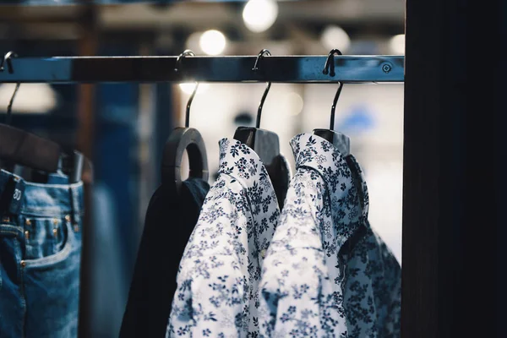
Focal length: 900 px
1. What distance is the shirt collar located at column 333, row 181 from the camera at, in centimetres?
90.8 centimetres
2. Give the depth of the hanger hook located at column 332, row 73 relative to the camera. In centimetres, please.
95.7 centimetres
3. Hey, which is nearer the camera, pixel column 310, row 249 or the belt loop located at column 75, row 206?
pixel column 310, row 249
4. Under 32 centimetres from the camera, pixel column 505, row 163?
no
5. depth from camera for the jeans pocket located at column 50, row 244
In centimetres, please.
105.7 centimetres
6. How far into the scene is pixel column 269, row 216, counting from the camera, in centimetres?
92.2 centimetres
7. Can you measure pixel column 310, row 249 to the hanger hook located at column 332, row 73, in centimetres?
23.3 centimetres
